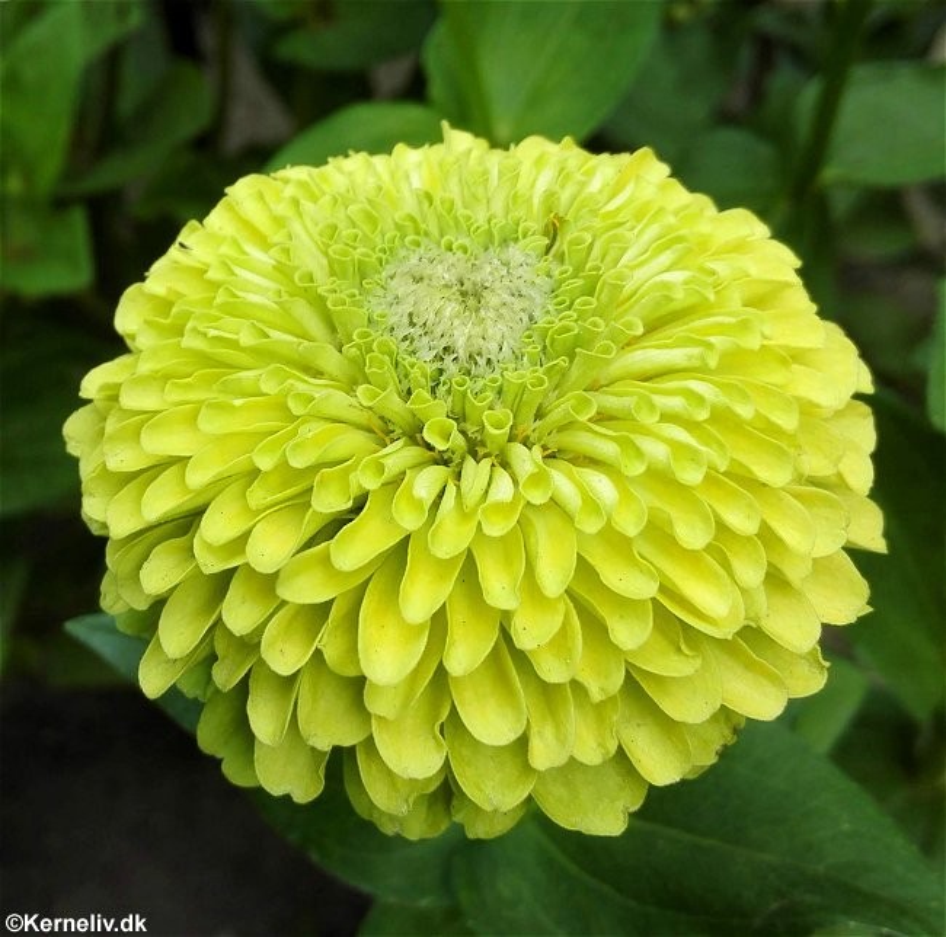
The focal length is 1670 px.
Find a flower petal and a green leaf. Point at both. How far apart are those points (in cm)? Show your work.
Flower petal: at (591, 795), depth ~ 18.7 cm
Green leaf: at (313, 818), depth ~ 23.2 cm
Difference across the image ~ 3.7 cm
Depth difference = 23.2 - 18.7 = 4.5 cm
Distance = sqrt(difference across the image**2 + depth difference**2) = sqrt(3.7**2 + 4.5**2) = 5.8 cm
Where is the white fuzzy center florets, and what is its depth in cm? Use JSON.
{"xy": [460, 304], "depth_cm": 19.8}
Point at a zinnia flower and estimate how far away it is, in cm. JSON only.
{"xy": [479, 483], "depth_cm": 18.3}
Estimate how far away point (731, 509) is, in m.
0.18
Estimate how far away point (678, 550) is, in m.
0.18
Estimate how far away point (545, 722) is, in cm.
18.0
